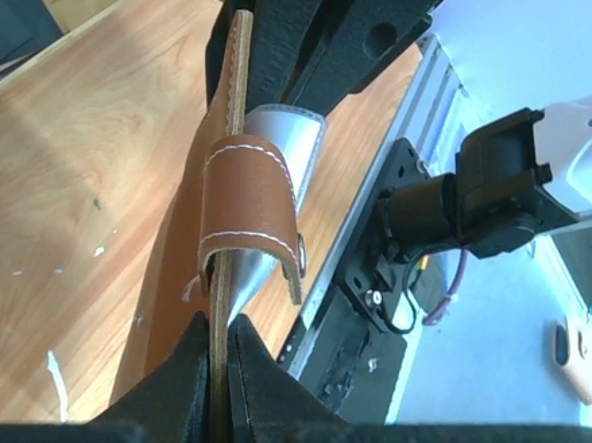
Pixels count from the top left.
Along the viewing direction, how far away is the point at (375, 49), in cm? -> Its depth is about 16.5 centimeters.
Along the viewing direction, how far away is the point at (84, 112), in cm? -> Its depth is about 30.9 centimeters.
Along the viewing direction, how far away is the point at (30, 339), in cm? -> Its depth is about 25.4 centimeters.
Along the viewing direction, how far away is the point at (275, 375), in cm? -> Its depth is about 9.9 centimeters.
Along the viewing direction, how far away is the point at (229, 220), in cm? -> Its depth is about 10.2 centimeters.
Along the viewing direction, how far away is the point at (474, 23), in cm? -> Its depth is about 71.5 centimeters.
